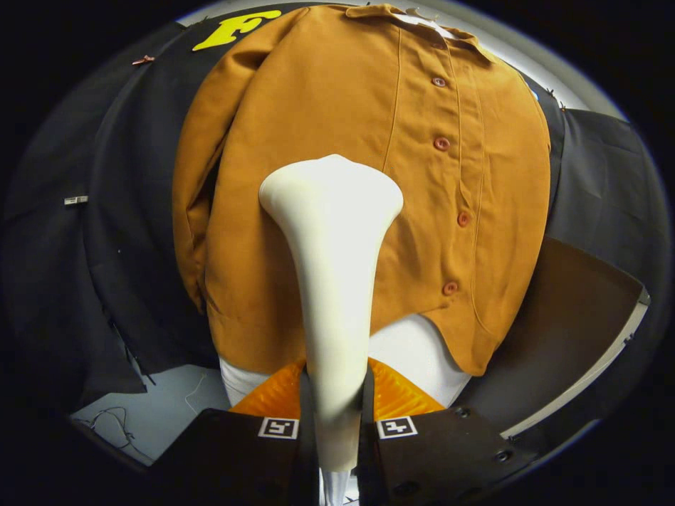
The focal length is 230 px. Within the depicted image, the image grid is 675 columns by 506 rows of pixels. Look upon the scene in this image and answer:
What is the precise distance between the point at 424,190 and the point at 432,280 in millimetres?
90

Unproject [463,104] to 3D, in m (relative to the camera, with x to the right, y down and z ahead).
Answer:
(0.123, -0.172, 0.159)

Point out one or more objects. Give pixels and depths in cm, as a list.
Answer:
- hanging shirt (421,188): 18.0 cm
- white garment steamer (332,283): 11.0 cm
- orange-brown button shirt (448,212): 18.5 cm

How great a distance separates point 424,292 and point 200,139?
0.254m

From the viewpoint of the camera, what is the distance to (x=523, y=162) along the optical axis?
0.579 feet

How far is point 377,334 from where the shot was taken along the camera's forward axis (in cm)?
20.2

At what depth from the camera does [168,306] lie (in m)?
0.653

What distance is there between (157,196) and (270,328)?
59.1 cm

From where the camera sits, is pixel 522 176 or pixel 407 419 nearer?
pixel 407 419

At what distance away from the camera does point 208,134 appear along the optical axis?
0.153 metres

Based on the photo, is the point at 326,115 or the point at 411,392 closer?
the point at 411,392

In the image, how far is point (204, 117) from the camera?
14.4cm

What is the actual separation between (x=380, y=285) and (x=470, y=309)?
0.107 m

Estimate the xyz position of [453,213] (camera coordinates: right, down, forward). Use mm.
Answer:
(102, -41, 185)

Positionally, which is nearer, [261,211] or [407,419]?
[407,419]

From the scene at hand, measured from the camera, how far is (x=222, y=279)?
0.573ft

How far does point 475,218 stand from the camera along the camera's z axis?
0.622ft

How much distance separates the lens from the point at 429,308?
7.92 inches
